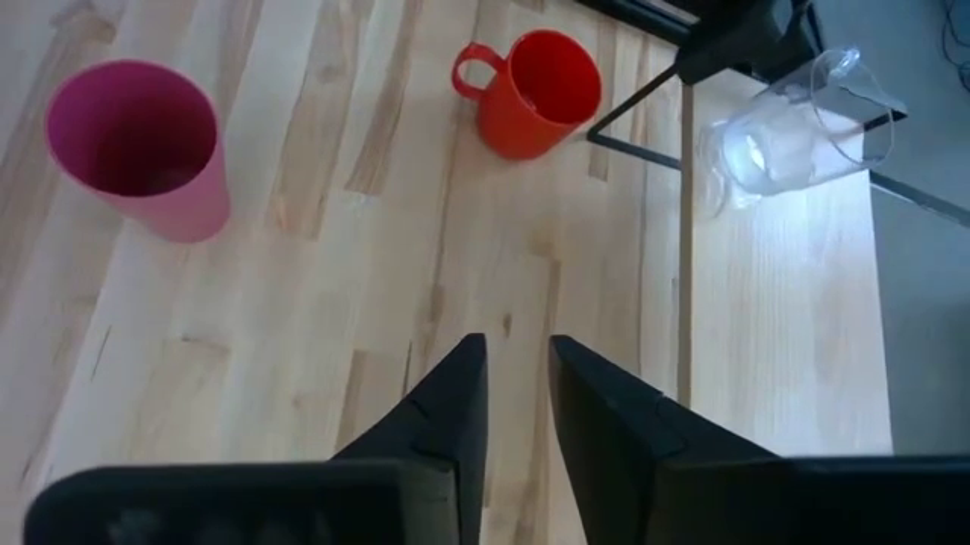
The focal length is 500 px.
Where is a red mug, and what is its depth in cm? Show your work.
Pixel: (543, 58)
Opposite edges: (477, 114), (588, 55)
Size in the image = √((588 − 477)² + (114 − 55)²) = 126 px
Actual size ≈ 10.7 cm
Depth = focal length × actual size / size in the image = 500 × 10.7 / 126 = 42.5 cm
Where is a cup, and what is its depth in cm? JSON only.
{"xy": [132, 126], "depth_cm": 29.8}
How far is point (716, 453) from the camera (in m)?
0.061
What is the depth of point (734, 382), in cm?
33.3
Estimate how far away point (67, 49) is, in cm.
36.1
